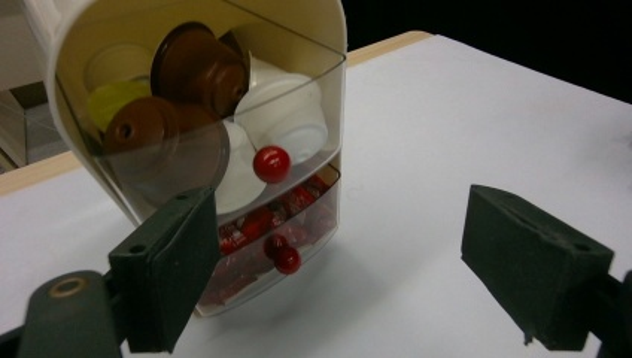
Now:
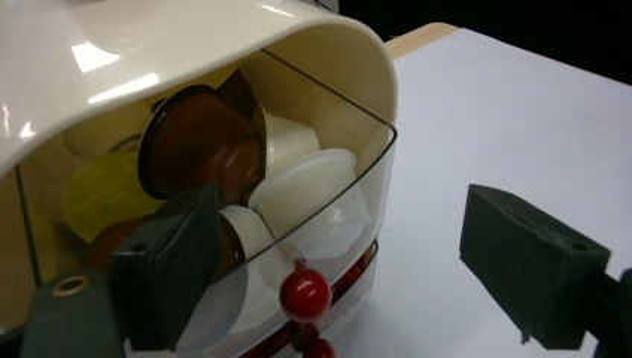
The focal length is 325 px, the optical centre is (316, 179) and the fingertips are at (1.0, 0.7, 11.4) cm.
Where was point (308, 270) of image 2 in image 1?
[273, 145]
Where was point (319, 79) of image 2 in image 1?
[287, 26]
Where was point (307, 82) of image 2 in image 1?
[281, 32]
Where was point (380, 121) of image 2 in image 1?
[331, 50]
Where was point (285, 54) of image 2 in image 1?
[266, 13]
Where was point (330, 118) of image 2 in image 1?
[299, 62]
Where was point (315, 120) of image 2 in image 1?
[288, 64]
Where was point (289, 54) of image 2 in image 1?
[269, 12]
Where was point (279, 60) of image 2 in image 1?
[262, 18]
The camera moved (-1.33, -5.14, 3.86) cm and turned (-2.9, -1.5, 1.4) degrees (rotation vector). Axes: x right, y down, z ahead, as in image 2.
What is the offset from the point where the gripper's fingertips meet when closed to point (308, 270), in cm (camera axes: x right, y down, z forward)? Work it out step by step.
Same point in image 1: (273, 145)
Lens distortion: small
Without the rotation = (273, 145) rotated by (2.9, 1.5, -1.4) degrees = (280, 129)
Parallax in y = 129 - 270 = -141 px
Pixels from centre = 129 - 179 = -50 px
Depth = (focal length * move down - pixels from centre * move ahead) / parallax = (325 * (-5.14) - (-50) * 3.86) / (-141) = (-1670.5 - (-193)) / (-141) = -1477.5 / (-141) = 10.5 cm
Right of the camera = (x - centre x) * depth / focal length = (308 - 316) * 10.5 / 325 = -0.3 cm
Down from the camera = (y - centre y) * depth / focal length = (270 - 179) * 10.5 / 325 = 2.9 cm
Offset = (right, down, depth) - fingertips = (-0.3, 2.9, 10.5) - (1.0, 0.7, 11.4) = (-1.3, 2.2, -0.9) cm
Is that point where the fingertips would close? no
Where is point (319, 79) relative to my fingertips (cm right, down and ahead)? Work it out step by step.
Same point in image 1: (287, 26)
Lens distortion: small
Without the rotation = (287, 26) rotated by (2.9, 1.5, -1.4) degrees = (291, 6)
Parallax in y = 6 - 79 = -73 px
Pixels from centre = 6 - 179 = -173 px
Depth = (focal length * move down - pixels from centre * move ahead) / parallax = (325 * (-5.14) - (-173) * 3.86) / (-73) = (-1670.5 - (-667.78)) / (-73) = -1002.72 / (-73) = 13.7 cm
Right of the camera = (x - centre x) * depth / focal length = (319 - 316) * 13.7 / 325 = 0.1 cm
Down from the camera = (y - centre y) * depth / focal length = (79 - 179) * 13.7 / 325 = -4.2 cm
Offset = (right, down, depth) - fingertips = (0.1, -4.2, 13.7) - (1.0, 0.7, 11.4) = (-0.9, -4.9, 2.3) cm
Is that point where the fingertips would close? no
